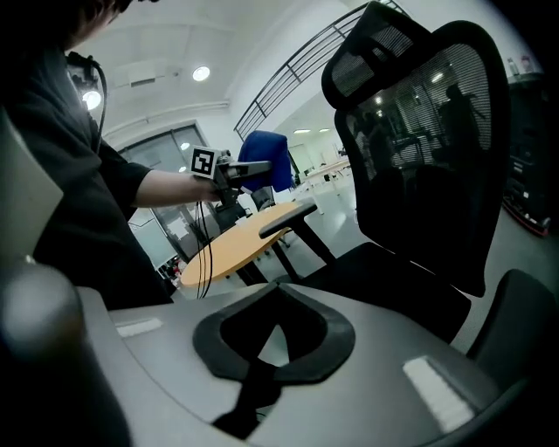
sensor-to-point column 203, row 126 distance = 3.62 m.
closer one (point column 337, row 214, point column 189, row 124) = Point column 337, row 214.
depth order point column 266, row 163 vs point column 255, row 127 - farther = Point column 255, row 127.
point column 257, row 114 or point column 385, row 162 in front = Point column 385, row 162.
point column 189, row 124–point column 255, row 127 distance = 2.40 m.
